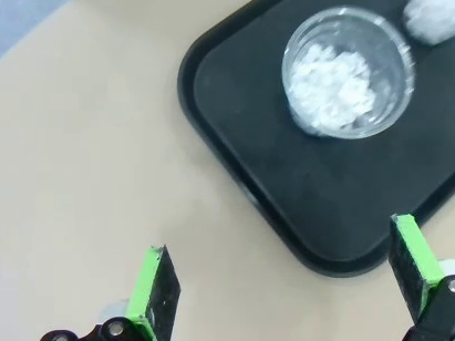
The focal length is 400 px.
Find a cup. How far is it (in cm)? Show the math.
Location: (347, 65)
Edge pixels: (282, 73), (413, 73)
Span in the image = 413 - 282 = 131 px
Actual span ≈ 9.5 cm
Distance from the camera = focal length · actual span / span in the image = 400 · 9.5 / 131 = 29.0 cm
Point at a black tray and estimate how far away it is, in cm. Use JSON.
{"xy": [327, 193], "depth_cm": 36.5}
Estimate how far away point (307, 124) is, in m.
0.348
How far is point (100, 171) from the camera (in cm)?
35.5
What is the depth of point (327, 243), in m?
0.358
